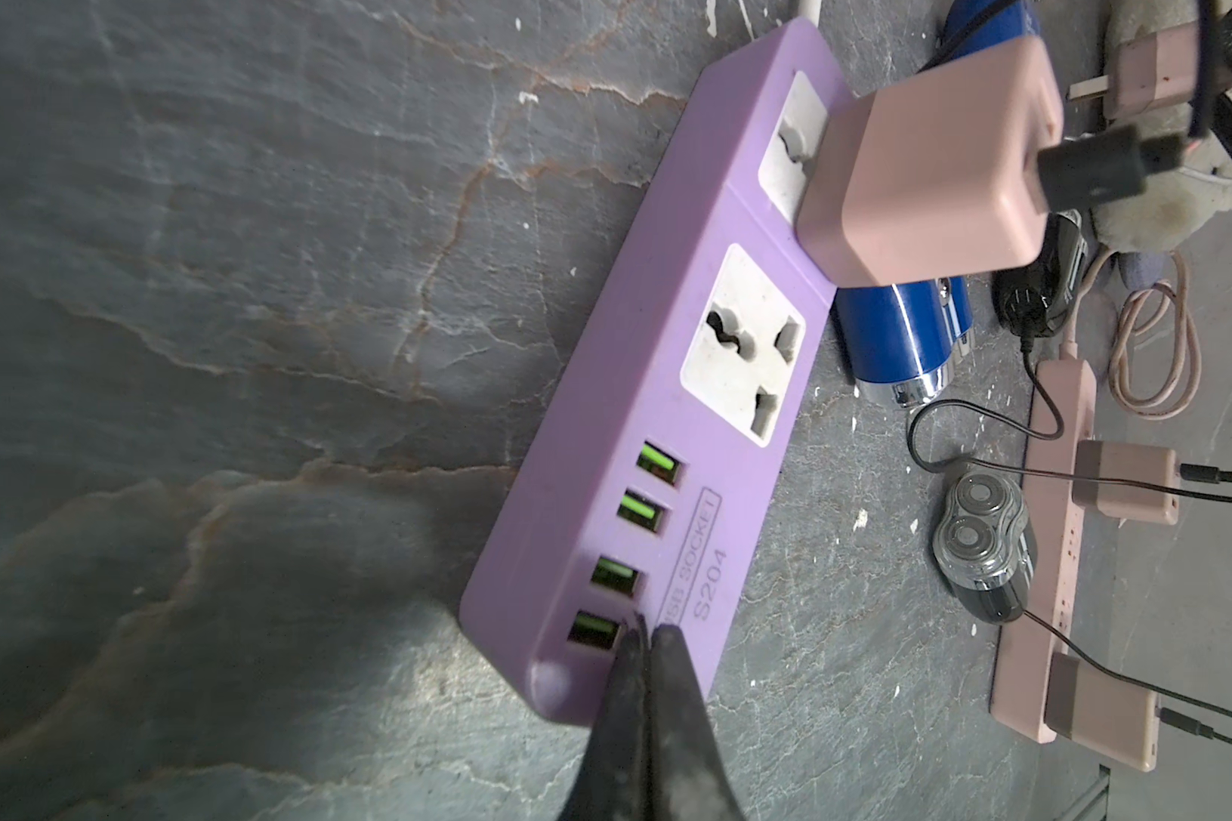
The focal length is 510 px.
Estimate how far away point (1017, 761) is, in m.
0.362
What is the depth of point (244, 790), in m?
0.085
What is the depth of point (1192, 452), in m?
0.623
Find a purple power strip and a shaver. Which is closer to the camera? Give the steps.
Purple power strip: at (624, 403), depth: about 9.8 cm
Shaver: at (981, 532), depth: about 23.8 cm
Depths: 9.8 < 23.8
Closer to the camera: purple power strip
